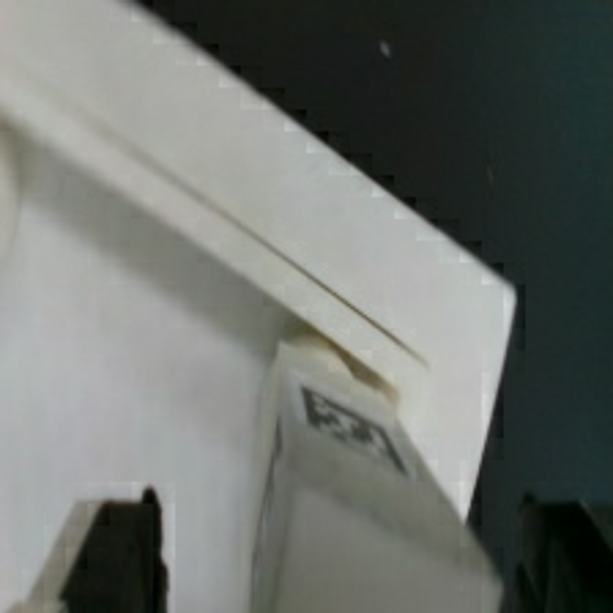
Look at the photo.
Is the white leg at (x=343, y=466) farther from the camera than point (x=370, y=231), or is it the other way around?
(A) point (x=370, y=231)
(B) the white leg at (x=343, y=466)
(A)

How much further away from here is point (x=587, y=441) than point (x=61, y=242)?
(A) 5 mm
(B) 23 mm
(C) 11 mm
(B)

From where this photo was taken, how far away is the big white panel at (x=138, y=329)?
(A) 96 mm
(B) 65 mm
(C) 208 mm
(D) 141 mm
(D)

